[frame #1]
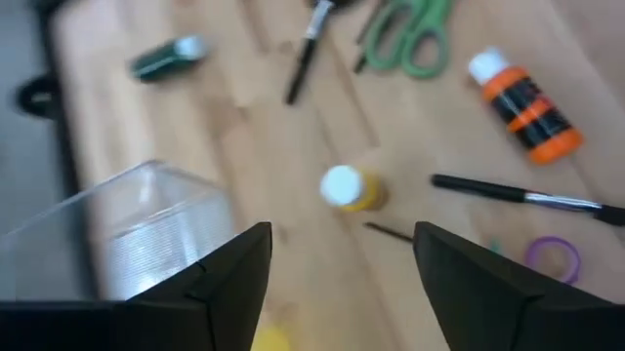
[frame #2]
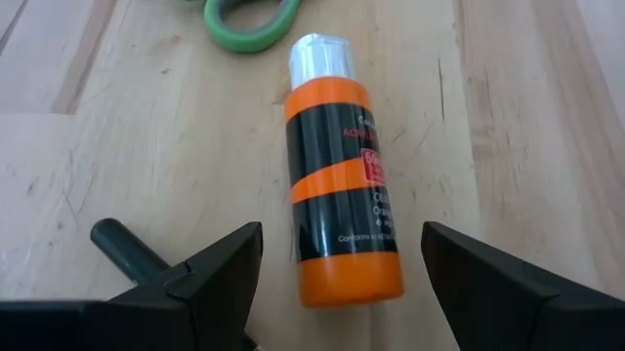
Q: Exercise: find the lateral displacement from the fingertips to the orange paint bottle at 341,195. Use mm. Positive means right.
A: -2
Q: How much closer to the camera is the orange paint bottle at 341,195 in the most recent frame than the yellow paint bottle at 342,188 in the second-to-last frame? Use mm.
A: 111
